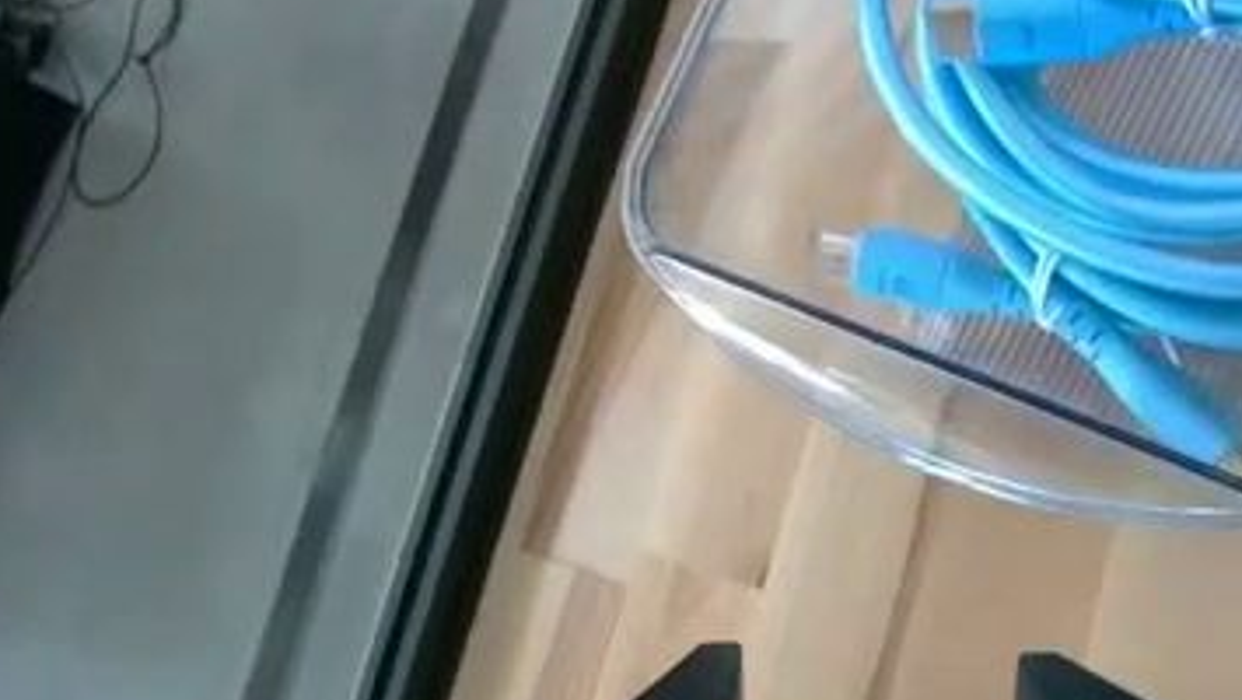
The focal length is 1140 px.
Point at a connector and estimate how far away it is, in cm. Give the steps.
Pixel: (1019, 19)
Opposite edges: (928, 19), (1187, 19)
Apparent size = 1187 - 928 = 259 px
True size ~ 5.0 cm
Distance from the camera = focal length * true size / apparent size = 1140 * 5.0 / 259 = 22.0 cm
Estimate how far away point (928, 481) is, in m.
0.297
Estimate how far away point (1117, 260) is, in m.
0.219
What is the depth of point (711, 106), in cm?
35.9
